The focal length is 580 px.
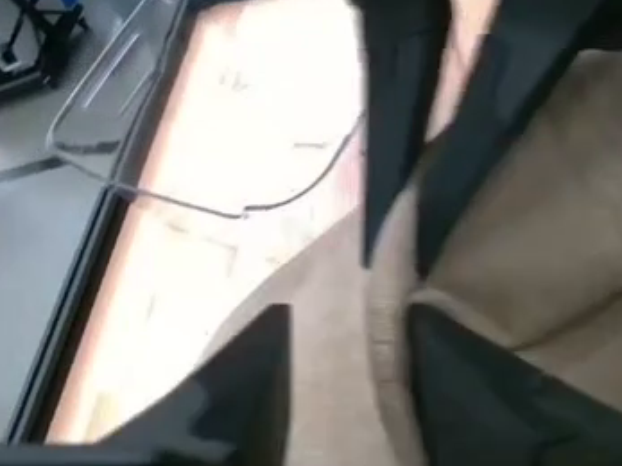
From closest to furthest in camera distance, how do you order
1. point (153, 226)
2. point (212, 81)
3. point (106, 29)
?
point (153, 226) < point (212, 81) < point (106, 29)

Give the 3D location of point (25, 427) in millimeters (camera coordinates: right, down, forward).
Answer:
(-195, 133, 390)

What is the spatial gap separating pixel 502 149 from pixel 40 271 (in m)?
2.299

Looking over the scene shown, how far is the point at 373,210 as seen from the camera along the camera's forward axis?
0.124m

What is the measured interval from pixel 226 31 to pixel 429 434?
1.735 feet

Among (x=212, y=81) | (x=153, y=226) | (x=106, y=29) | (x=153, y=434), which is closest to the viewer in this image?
(x=153, y=434)

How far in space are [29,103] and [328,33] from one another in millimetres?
2944

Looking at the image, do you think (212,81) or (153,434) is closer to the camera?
(153,434)

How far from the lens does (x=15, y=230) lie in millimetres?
2392

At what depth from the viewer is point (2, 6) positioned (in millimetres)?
2807

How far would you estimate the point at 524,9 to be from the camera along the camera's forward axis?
110 millimetres

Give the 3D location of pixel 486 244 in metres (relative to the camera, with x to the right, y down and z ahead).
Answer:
(0.039, 0.003, 0.129)

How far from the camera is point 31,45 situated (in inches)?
115.26

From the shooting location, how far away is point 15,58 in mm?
2888

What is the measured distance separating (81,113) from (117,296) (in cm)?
247.9

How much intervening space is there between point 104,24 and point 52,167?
38.55 inches

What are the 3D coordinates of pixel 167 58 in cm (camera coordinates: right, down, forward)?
(-14.3, -17.4, 57.2)

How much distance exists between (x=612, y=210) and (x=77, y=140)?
2682 mm

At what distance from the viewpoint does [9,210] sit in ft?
8.191

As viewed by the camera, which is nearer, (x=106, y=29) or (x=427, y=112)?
(x=427, y=112)

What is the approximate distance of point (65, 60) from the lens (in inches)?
119.94

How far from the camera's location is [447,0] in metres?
0.125

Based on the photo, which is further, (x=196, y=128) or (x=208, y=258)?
(x=196, y=128)
